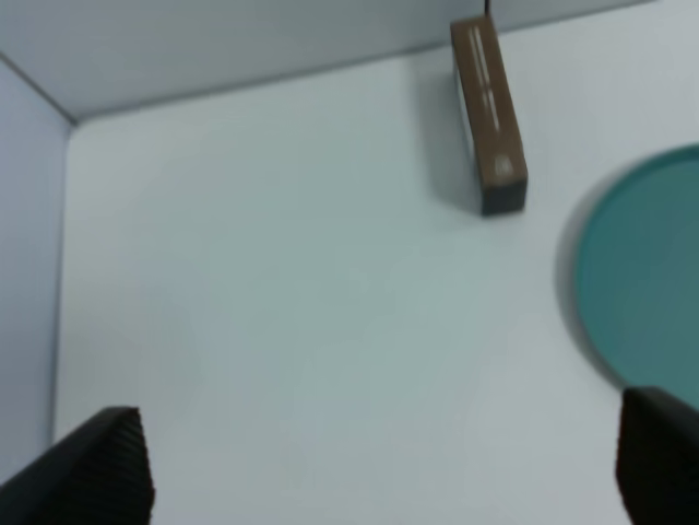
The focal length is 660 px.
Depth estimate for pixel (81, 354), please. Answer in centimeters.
54.8 cm
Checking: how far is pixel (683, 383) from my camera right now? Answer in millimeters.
444 mm
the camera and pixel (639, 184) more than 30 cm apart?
yes
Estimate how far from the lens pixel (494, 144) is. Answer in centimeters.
47.3 cm
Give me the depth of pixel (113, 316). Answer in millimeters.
551 mm
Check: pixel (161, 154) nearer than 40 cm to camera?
no
